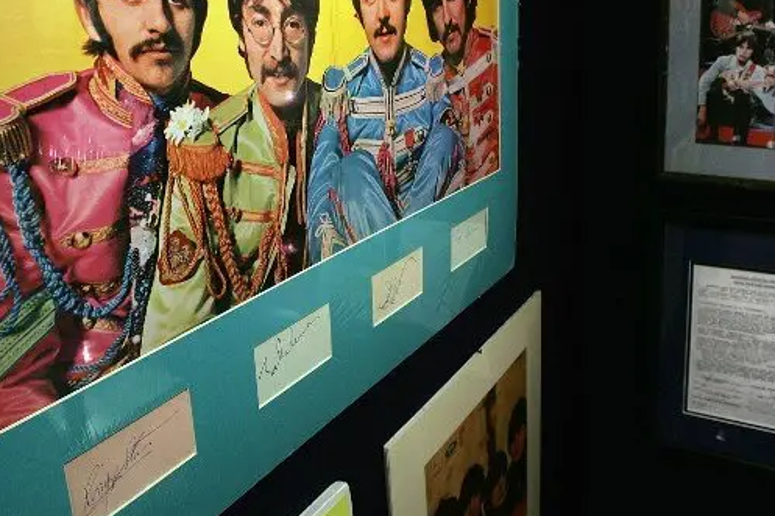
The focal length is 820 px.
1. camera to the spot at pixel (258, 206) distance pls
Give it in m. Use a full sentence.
The scene depth at the spot at pixel (258, 206) is 0.713 m.
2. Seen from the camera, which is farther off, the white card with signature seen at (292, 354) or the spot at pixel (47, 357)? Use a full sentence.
Between the white card with signature seen at (292, 354) and the spot at pixel (47, 357), the greater distance from the camera belongs to the white card with signature seen at (292, 354).
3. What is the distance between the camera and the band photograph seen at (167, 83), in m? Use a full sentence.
The estimated depth of the band photograph seen at (167, 83) from the camera is 0.618 m.
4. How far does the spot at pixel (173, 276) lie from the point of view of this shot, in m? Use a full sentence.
Looking through the camera, the spot at pixel (173, 276) is about 0.637 m away.
